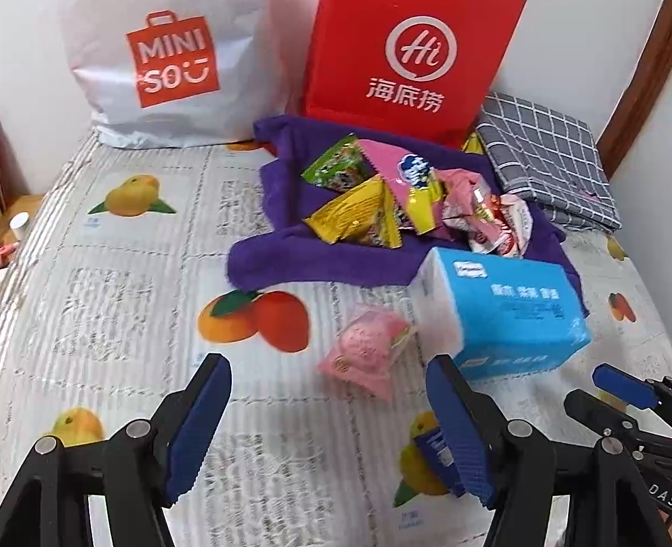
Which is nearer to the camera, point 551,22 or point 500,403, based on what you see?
point 500,403

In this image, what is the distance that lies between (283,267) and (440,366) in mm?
179

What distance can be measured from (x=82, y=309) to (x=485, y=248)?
35.7cm

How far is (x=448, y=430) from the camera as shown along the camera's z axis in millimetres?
90

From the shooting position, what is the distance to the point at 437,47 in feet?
1.054

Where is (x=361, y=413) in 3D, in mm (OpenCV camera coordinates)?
(18, 95, 222)

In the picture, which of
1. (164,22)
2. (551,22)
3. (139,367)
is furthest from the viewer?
(551,22)

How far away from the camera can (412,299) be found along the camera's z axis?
289 millimetres

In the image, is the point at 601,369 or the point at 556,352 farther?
the point at 556,352

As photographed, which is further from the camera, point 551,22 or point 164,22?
point 551,22

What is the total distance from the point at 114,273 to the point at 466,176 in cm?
31.3

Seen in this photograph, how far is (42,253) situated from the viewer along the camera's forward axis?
0.226m

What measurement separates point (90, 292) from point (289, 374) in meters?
0.169

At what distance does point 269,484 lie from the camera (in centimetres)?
17.7

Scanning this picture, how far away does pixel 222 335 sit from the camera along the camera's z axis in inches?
9.17

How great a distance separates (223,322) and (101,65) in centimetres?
30.2

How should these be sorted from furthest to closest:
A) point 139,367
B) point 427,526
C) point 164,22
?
point 164,22 → point 139,367 → point 427,526

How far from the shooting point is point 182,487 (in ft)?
0.214

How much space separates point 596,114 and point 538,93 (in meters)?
0.197

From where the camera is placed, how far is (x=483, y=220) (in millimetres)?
284

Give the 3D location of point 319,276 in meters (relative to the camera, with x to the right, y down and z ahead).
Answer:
(-0.013, 0.003, 0.279)

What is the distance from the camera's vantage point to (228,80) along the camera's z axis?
298 millimetres

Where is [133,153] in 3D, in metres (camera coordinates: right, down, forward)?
(-0.235, -0.139, 0.334)
